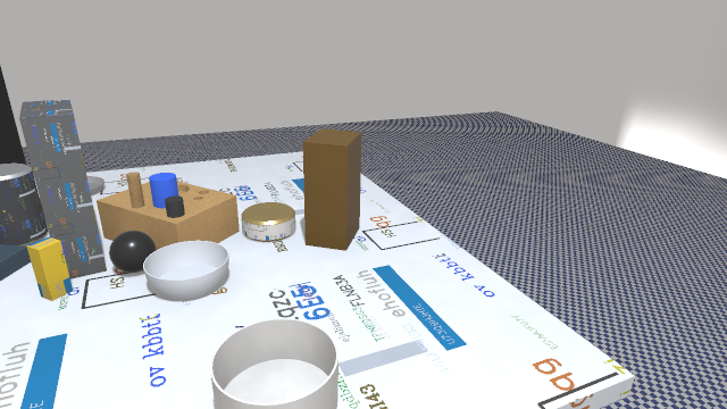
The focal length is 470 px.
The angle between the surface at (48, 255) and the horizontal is 90°.
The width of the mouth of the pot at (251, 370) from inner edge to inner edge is 4.2 inches.
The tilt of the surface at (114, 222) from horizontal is 90°.
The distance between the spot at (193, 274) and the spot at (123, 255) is 3.5 inches.
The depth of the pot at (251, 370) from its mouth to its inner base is 1.9 inches.
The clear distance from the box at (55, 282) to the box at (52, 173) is 0.5 inches.
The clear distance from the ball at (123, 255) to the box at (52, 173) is 0.4 inches.
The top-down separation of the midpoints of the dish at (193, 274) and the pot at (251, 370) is 9.7 inches.
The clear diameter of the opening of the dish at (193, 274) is 4.0 inches.
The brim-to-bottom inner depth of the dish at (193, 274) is 1.3 inches.
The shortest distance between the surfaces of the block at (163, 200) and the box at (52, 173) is 0.3 inches.
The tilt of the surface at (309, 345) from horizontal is 90°.
